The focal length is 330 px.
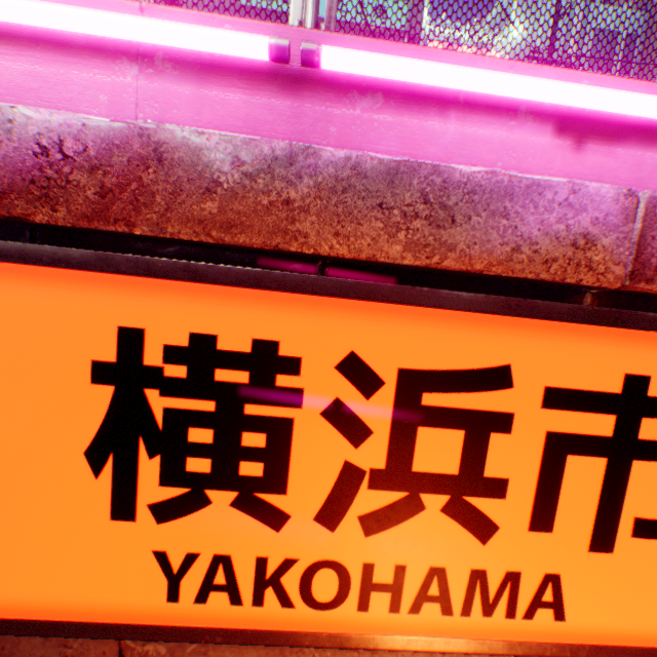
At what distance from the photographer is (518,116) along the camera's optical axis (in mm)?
1735

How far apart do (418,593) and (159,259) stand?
6.02 ft

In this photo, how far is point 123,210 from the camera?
1.20 m

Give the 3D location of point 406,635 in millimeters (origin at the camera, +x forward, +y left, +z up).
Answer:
(1519, -358, -1421)

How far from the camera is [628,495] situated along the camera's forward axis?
149cm

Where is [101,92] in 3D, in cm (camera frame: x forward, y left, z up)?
(162, 112, 116)

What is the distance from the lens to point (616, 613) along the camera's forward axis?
1.56m

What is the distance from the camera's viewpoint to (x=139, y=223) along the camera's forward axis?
1204 mm

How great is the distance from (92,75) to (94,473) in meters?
1.87

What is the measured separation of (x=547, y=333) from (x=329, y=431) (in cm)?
101

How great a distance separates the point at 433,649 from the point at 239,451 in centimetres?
132

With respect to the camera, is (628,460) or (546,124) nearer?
(628,460)

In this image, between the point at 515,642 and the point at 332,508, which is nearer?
the point at 332,508

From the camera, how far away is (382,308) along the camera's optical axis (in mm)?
1341

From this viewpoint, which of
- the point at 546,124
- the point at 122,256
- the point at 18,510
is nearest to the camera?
the point at 122,256

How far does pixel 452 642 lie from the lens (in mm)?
1534

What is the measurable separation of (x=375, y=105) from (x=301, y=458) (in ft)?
5.79

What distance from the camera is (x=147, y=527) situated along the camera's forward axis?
140 centimetres

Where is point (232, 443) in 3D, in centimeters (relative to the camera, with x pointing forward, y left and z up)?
(137, 40, -48)

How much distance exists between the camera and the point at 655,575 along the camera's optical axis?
155 centimetres

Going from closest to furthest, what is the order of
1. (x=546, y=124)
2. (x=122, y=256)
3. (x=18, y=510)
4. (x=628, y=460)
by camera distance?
(x=122, y=256)
(x=18, y=510)
(x=628, y=460)
(x=546, y=124)

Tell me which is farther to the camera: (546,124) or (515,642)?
(546,124)

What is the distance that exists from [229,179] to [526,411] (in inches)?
60.4
